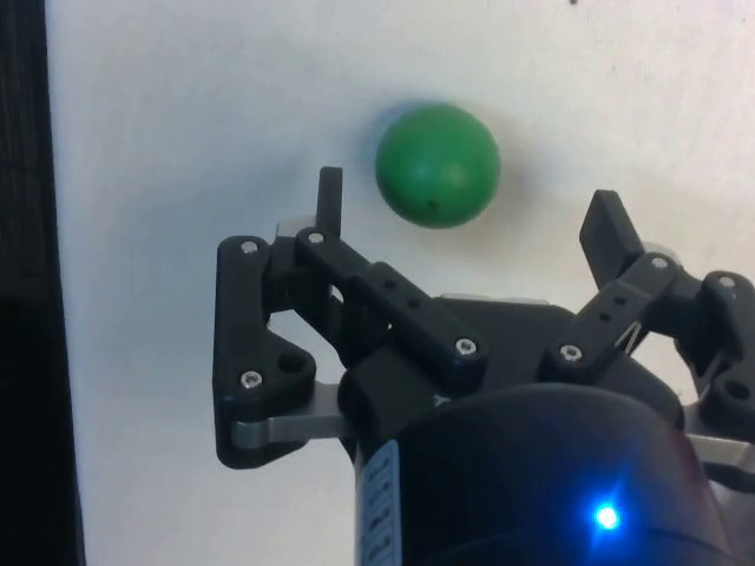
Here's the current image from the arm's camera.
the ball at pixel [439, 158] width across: 4.1 centimeters
